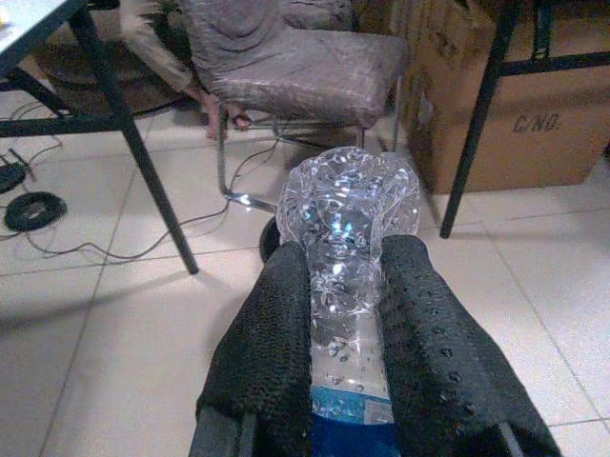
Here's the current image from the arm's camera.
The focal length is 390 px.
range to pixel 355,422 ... 8 centimeters
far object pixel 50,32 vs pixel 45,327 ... Pixel 45,327
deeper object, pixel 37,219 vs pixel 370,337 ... Pixel 37,219
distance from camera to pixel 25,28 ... 41 centimeters
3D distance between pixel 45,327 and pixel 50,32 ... 76 centimeters
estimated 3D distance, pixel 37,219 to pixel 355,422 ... 137 centimeters
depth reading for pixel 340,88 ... 84 centimeters
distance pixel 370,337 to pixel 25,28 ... 50 centimeters
